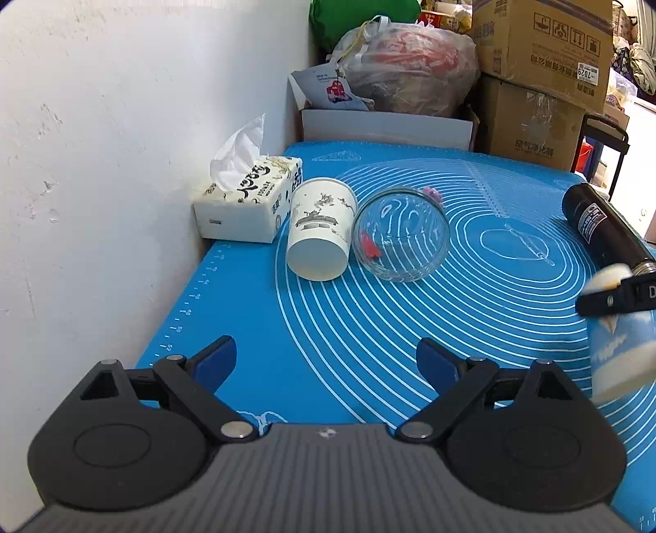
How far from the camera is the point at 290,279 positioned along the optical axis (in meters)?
0.274

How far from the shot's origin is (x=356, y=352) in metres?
0.211

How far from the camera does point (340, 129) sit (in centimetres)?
59.9

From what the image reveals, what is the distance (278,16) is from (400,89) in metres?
0.297

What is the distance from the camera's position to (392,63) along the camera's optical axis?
55.2 centimetres

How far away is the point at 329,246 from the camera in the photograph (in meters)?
0.241

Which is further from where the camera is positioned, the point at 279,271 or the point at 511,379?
the point at 279,271

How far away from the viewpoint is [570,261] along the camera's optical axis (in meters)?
0.283

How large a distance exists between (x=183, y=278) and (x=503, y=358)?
12.02 inches

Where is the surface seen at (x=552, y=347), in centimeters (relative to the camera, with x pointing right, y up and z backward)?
(18.6, -6.7, -19.8)

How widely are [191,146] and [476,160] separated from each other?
503mm

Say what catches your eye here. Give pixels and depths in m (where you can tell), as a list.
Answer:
- white printed paper cup [319,230]: 0.242 m
- glass jar [400,236]
- tissue box [246,200]: 0.289 m
- blue mat [471,320]: 0.230 m

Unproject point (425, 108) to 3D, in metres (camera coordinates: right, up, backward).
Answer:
(0.202, 0.334, -0.561)

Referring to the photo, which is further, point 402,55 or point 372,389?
point 402,55

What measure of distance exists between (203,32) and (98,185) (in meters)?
0.218

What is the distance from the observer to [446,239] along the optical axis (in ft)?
0.790

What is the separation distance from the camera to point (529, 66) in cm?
40.0

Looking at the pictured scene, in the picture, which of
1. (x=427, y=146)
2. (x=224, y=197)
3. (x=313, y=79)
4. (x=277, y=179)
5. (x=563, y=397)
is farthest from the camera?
(x=427, y=146)
